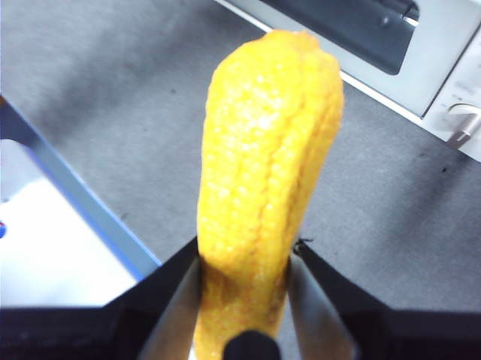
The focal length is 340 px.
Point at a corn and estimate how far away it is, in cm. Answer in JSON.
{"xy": [267, 166], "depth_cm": 8.9}
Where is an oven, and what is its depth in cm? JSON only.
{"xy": [443, 68], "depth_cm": 23.4}
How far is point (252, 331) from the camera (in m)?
0.08
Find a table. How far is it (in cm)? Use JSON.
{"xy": [113, 98], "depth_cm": 43.0}
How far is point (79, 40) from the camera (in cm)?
46.7
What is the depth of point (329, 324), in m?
0.08
